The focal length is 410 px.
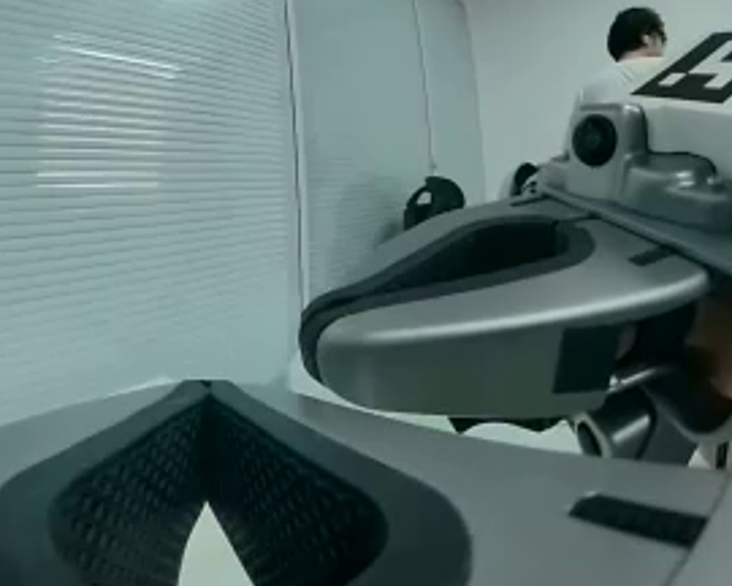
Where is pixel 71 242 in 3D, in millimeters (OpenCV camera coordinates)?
(-512, -67, 600)

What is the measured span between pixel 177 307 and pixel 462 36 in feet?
8.768

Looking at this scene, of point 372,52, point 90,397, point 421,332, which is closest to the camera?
point 421,332

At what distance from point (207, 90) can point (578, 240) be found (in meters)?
0.904

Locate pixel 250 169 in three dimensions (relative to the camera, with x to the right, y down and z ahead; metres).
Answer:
(-0.275, -0.303, 0.963)

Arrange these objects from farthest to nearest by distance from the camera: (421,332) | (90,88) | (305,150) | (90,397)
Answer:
(305,150) > (90,397) > (90,88) > (421,332)

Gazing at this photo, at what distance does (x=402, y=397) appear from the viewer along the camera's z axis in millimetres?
114

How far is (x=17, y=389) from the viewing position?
0.558 meters

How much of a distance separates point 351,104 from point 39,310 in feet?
3.816

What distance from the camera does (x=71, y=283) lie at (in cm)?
61.4

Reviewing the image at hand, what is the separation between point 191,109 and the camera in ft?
2.545

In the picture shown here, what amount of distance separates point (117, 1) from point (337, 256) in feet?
3.236

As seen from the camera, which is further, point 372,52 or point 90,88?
point 372,52

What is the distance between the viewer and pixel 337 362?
4.39 inches

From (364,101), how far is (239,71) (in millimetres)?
638

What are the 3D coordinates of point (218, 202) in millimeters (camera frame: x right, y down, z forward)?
(-333, -203, 890)

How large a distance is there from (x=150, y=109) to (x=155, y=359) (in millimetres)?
538

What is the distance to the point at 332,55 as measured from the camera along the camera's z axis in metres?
1.220

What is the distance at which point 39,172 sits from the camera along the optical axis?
518 mm

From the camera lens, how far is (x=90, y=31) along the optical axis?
0.533 m

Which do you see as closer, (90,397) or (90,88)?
(90,88)

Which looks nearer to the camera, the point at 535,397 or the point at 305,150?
the point at 535,397

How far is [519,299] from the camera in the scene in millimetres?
109
